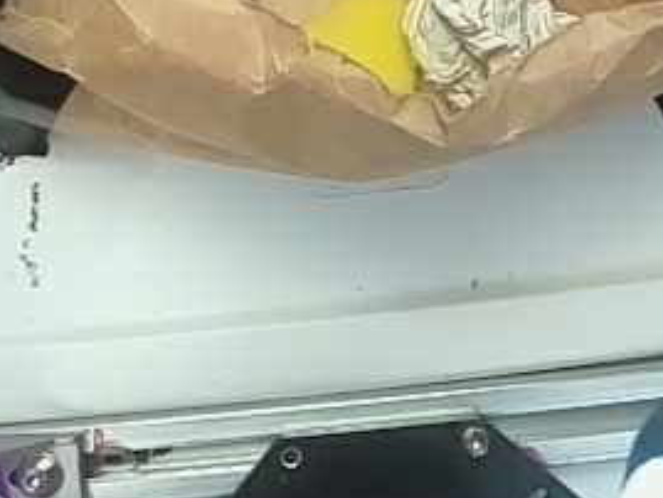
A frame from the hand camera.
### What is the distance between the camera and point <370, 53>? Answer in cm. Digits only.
24.8

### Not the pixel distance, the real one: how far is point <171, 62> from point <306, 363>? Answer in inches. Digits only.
5.5

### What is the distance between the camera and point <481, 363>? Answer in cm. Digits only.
27.6

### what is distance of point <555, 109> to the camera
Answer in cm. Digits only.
16.3

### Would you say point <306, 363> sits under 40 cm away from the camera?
Yes

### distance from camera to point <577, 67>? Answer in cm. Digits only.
15.9

